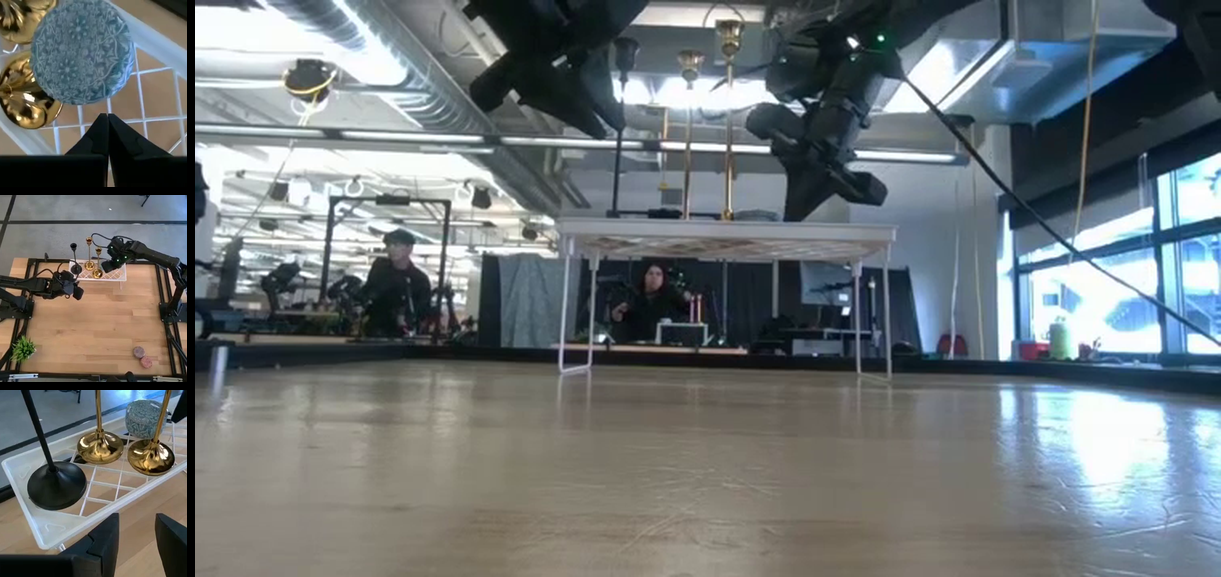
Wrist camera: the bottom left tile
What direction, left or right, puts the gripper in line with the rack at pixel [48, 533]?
That's left.
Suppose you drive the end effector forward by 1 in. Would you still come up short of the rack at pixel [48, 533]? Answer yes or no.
Yes.
